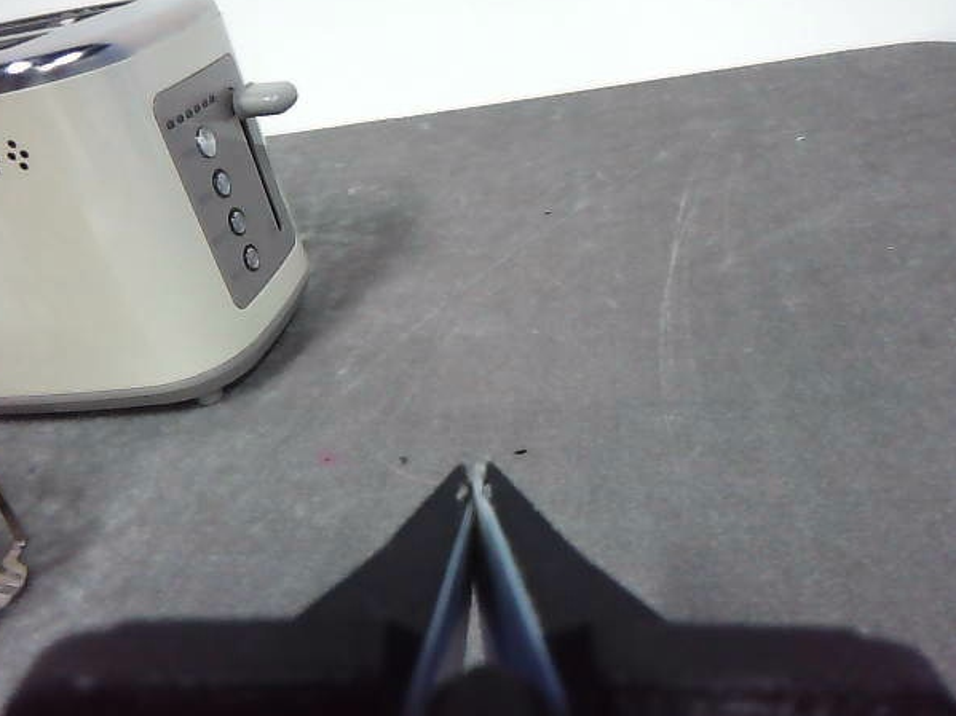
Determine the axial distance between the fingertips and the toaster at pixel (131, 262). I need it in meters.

0.215

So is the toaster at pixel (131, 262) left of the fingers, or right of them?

left

